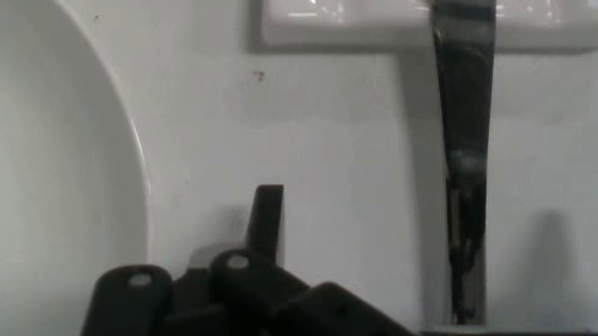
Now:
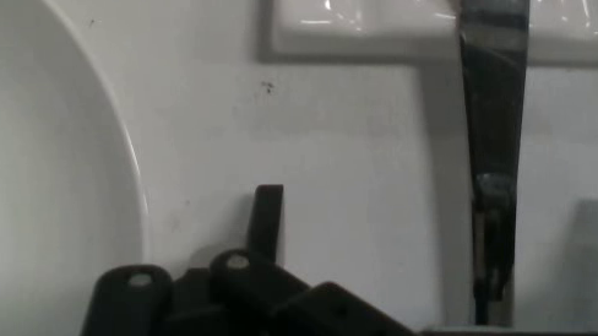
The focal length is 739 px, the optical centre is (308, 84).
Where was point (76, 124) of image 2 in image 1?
[83, 111]
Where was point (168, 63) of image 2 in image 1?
[166, 54]
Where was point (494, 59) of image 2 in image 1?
[465, 46]
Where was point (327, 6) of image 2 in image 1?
[312, 0]
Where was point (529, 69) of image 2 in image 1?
[497, 57]
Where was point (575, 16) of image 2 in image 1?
[539, 6]
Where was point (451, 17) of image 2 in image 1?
[425, 9]
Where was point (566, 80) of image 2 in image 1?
[533, 65]
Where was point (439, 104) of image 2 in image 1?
[417, 90]
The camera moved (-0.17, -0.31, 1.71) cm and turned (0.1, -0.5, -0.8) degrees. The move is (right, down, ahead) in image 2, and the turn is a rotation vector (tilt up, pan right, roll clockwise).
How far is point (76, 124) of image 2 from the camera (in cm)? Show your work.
In image 1: (83, 111)
Lens distortion: small
With the camera's turn undone = (83, 111) rotated by (-0.1, 0.5, 0.8) degrees = (90, 109)
Disparity in y = 109 - 124 = -15 px
Pixels from centre = 109 - 84 = 25 px
Depth = (focal length * move down - pixels from centre * move ahead) / disparity = (739 * (-0.31) - 25 * 1.71) / (-15) = (-229.09 - 42.75) / (-15) = -271.84 / (-15) = 18.1 cm
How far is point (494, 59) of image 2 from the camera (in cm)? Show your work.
In image 1: (465, 46)
Lens distortion: small
With the camera's turn undone = (465, 46) rotated by (-0.1, 0.5, 0.8) degrees = (472, 49)
Disparity in x = 472 - 494 = -22 px
Pixels from centre = 472 - 308 = 164 px
Depth = (focal length * move right - pixels from centre * move ahead) / disparity = (739 * (-0.17) - 164 * 1.71) / (-22) = (-125.63 - 280.44) / (-22) = -406.07 / (-22) = 18.5 cm
